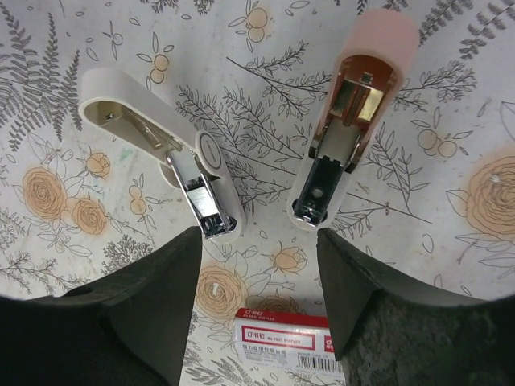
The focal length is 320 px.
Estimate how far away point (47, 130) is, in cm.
21.4
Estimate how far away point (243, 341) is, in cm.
18.7
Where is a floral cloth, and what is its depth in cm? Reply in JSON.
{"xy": [88, 205], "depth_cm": 21.9}
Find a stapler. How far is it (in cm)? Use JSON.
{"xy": [117, 104], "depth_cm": 12.6}
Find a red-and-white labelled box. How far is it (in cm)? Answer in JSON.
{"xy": [290, 342], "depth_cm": 17.8}
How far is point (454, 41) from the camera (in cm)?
14.2
